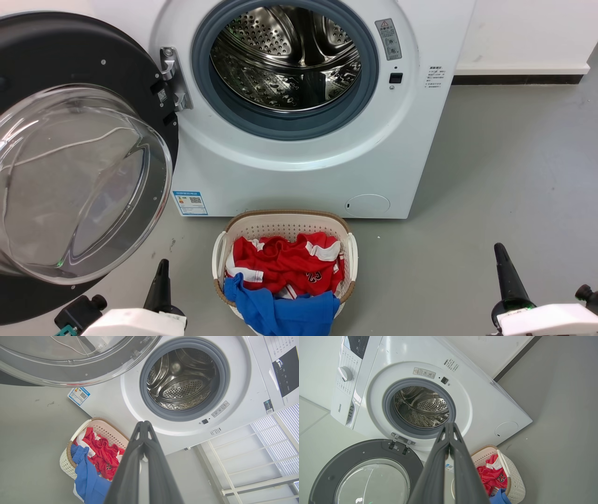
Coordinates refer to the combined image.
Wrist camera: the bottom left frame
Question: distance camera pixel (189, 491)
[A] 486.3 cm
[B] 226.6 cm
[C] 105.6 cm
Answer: C

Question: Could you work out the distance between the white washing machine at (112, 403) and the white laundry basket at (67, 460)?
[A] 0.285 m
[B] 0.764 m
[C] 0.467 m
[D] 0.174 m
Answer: A

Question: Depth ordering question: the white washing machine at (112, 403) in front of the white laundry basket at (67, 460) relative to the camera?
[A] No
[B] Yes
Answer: A

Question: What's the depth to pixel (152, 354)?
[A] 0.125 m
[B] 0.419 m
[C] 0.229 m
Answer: B

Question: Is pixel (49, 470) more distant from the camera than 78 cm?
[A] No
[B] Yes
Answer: A

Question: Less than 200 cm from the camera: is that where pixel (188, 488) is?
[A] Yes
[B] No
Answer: A

